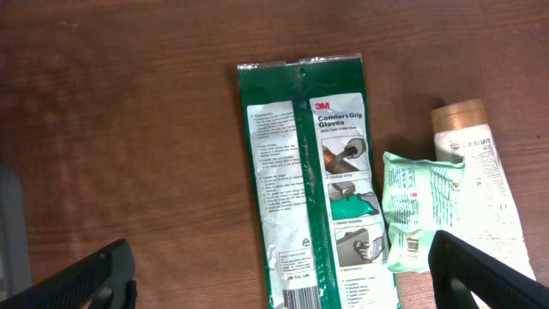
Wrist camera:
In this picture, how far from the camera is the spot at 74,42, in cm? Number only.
31.8
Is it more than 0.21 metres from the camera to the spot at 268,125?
Yes
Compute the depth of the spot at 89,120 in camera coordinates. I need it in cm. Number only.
30.9
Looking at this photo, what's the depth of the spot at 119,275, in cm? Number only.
8.7
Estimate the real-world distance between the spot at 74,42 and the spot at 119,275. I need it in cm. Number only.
34.0
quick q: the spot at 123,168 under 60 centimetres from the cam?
Yes
